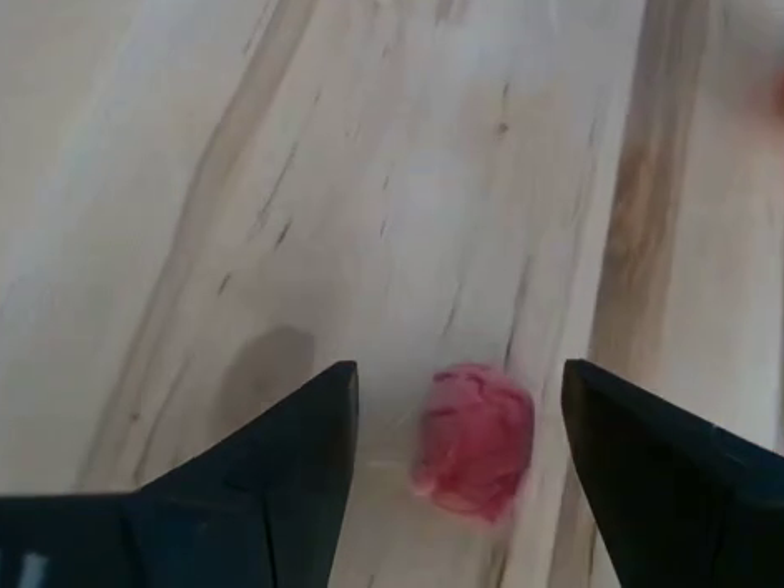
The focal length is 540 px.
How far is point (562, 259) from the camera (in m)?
0.124
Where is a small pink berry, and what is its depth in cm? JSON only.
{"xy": [475, 439], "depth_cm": 9.1}
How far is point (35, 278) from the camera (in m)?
0.114
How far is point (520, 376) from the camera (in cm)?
11.5
